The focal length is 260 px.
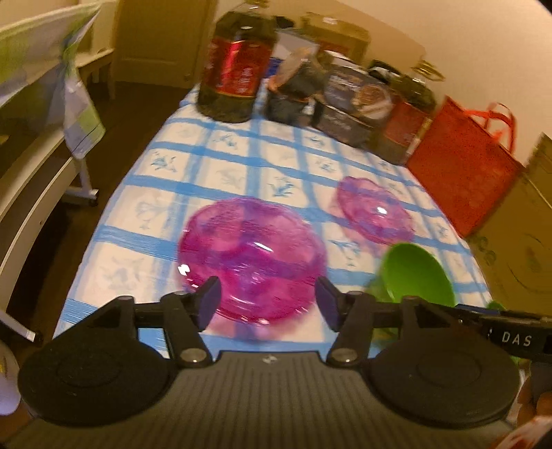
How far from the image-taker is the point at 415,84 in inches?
23.27

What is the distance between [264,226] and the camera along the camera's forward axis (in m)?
0.36

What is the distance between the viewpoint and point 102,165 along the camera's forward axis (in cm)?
101.0

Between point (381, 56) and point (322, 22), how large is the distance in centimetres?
58.0

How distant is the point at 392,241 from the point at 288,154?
0.29m

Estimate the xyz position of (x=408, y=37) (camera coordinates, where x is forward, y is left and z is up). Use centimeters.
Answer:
(135.4, -104.6, 135.1)

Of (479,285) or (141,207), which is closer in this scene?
(141,207)

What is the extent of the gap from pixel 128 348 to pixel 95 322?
2.9 cm

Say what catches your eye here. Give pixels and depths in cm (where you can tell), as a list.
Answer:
- green bowl [420,273]: 35.9 cm
- cardboard box [518,242]

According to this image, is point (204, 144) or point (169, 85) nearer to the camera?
point (204, 144)

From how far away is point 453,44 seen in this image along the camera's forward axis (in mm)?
1170

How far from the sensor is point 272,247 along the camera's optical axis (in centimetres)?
35.9

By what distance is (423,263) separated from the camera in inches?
13.99

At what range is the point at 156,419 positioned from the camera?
3.6cm

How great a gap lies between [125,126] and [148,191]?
1.18 meters

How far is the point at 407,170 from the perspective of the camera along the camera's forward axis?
2.456 feet

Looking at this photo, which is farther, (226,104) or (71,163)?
(71,163)

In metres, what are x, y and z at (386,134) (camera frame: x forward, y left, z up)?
(0.702, -0.361, 0.257)
